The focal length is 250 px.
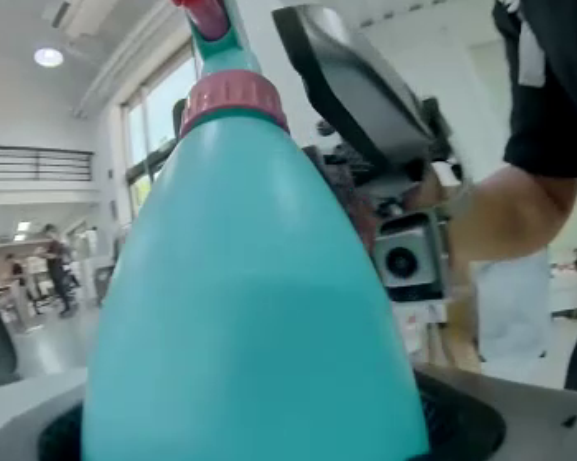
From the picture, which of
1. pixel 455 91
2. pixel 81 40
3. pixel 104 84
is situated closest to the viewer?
pixel 455 91

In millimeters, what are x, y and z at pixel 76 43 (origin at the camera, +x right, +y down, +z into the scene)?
(-4027, -3827, 3212)

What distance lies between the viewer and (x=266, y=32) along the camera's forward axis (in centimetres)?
263.9

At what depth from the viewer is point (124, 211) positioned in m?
4.561

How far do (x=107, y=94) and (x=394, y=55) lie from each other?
5779mm

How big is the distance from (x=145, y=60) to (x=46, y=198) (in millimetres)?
3552

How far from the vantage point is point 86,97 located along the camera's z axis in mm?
4206

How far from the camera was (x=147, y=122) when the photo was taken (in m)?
4.369

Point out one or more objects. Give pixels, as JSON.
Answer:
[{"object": "fat teal plastic spray bottle", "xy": [248, 351]}]

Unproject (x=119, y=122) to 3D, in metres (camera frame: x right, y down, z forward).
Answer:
(-3.764, -2.530, 4.658)

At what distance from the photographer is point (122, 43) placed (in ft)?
11.203

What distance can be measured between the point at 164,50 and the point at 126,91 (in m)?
1.444

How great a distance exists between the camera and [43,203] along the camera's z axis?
377.7cm

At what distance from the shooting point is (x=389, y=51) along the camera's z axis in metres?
2.065

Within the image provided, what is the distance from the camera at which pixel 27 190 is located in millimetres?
3489

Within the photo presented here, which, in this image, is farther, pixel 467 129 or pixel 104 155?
pixel 104 155

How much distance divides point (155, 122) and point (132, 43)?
160.6cm
